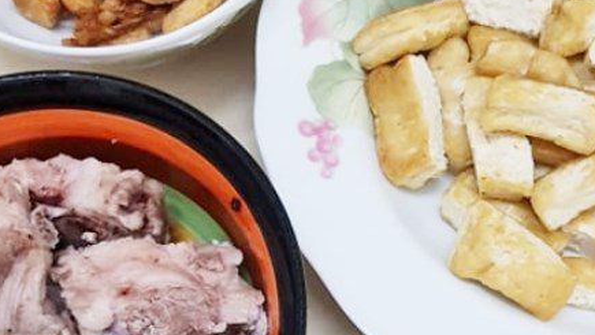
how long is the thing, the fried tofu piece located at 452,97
47mm
